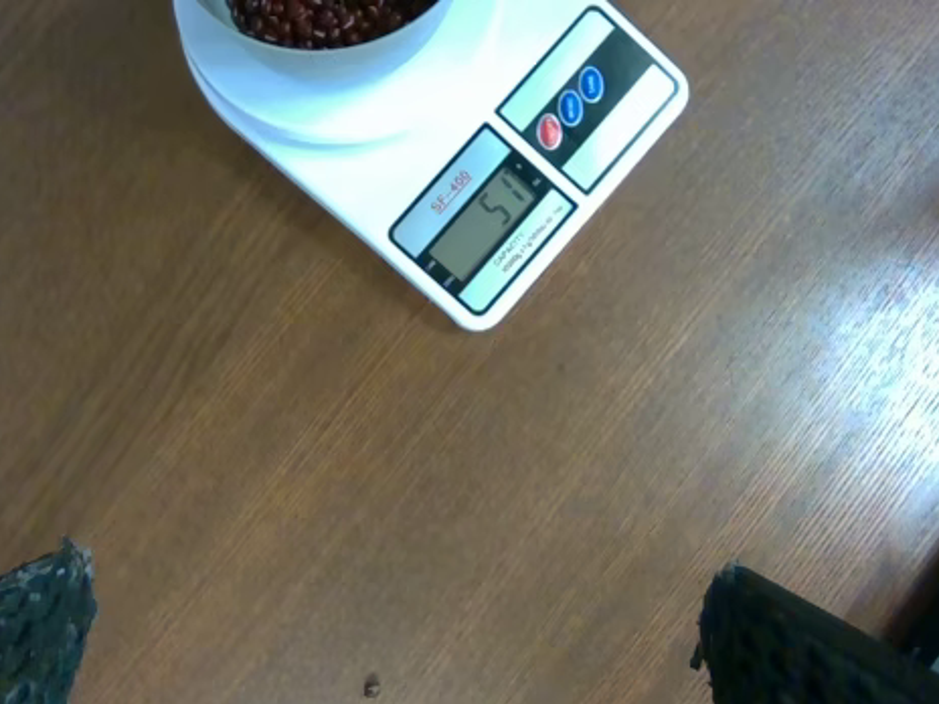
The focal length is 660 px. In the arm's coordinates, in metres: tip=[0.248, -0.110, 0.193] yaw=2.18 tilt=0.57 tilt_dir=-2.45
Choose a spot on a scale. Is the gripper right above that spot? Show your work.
Scale: pixel (462, 150)
Spot straight below the gripper: (430, 490)
Offset right in the image: about 0.014 m
Offset up in the image: about 0.149 m
Image right, in the arm's axes = (cos(yaw), sin(yaw)) = (cos(2.18), sin(2.18)) = (-0.572, 0.820)
Image up, in the arm's axes = (-sin(yaw), cos(yaw)) = (-0.820, -0.572)
Move = offset right * image right + offset up * image up = 0.014 * (-0.572, 0.820) + 0.149 * (-0.820, -0.572) = (-0.130, -0.074) m
Target = tip + move = (0.248, -0.110) + (-0.130, -0.074) = (0.118, -0.184) m
Distance to move = sqrt((-0.130)^2 + (-0.074)^2) = 0.150 m
Lined up (within 0.02 m)? 0.150 >= 0.02, so no
